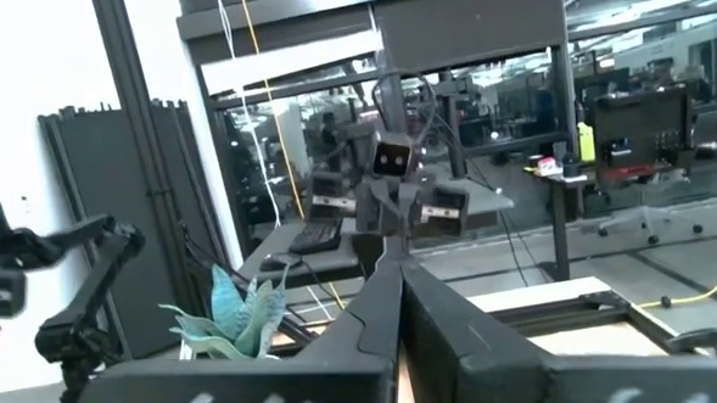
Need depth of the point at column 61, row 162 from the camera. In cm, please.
258.1
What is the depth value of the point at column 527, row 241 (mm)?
3480
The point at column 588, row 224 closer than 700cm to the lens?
yes
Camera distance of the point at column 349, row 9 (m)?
3.343
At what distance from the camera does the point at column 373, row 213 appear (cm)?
45.0
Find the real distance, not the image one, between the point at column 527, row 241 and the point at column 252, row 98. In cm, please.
281.9
